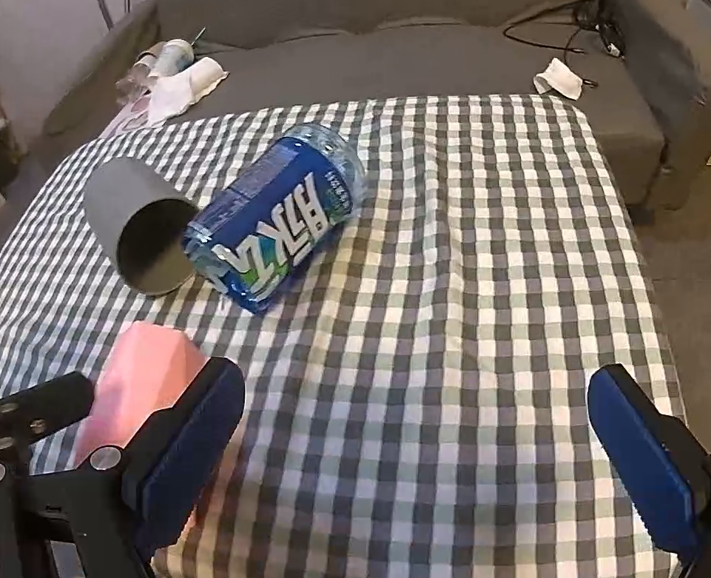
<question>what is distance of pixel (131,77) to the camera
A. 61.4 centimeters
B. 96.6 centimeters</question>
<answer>B</answer>
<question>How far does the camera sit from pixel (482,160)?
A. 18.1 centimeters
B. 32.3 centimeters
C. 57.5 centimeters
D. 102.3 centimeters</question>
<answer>B</answer>
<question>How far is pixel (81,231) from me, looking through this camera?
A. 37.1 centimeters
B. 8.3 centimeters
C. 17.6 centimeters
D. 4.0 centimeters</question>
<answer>A</answer>
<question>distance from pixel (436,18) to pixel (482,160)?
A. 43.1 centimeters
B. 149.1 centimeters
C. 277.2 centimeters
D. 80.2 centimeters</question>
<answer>D</answer>
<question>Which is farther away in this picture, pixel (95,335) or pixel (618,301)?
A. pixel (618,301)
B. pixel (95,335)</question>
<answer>B</answer>
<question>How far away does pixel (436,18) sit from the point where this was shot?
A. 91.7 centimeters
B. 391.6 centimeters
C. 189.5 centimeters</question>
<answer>A</answer>
